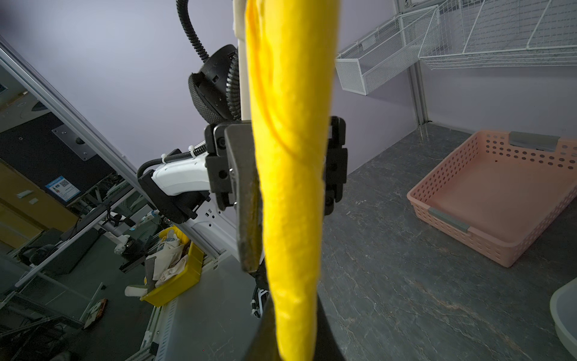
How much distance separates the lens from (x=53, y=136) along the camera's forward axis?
62.1 cm

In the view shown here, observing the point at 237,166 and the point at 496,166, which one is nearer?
the point at 237,166

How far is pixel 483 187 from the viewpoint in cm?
51.7

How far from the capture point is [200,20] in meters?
0.561

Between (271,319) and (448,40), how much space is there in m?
0.805

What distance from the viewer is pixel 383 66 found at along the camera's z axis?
0.576 m

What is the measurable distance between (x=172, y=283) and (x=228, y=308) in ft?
0.863

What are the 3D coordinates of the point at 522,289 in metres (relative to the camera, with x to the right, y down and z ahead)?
(0.410, 0.193, 0.358)

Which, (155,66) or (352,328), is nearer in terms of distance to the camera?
(352,328)

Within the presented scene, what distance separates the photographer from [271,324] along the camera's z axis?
2.43 inches

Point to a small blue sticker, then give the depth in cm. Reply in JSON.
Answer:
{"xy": [62, 188], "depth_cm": 63.4}

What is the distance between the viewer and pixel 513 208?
45.2 cm

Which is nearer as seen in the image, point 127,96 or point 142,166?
point 142,166

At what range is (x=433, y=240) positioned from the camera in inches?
19.27

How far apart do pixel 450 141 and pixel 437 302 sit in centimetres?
51.4

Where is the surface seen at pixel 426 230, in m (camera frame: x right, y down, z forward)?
(0.342, 0.136, 0.512)

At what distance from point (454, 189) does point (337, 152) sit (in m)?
0.572

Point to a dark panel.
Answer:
[41,156]

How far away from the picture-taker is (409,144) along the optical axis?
0.782 m
